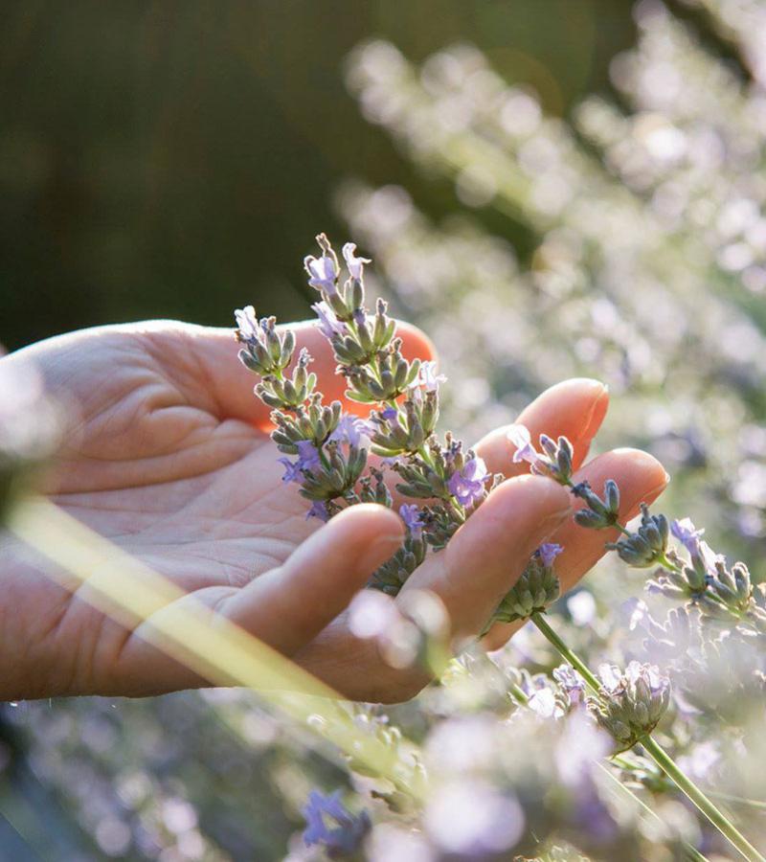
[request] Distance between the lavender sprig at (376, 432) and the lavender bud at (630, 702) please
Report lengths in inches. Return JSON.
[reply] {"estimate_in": 3.0}
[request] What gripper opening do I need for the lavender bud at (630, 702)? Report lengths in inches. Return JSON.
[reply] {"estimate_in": 0.7}
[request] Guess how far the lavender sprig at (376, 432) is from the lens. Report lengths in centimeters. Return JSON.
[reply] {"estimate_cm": 32.6}
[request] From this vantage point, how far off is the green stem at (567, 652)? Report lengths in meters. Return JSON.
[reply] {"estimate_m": 0.300}
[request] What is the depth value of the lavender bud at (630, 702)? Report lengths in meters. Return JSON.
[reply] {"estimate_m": 0.297}
